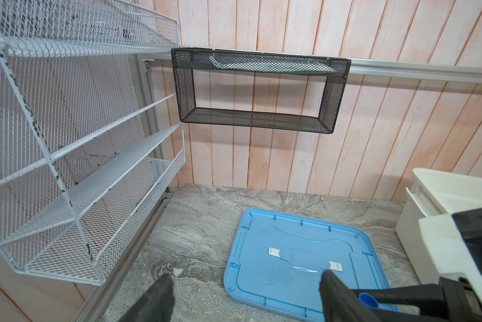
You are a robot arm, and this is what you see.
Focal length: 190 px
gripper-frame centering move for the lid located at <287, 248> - right: 0.104 m; down: 0.279 m
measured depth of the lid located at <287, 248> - 0.470 m
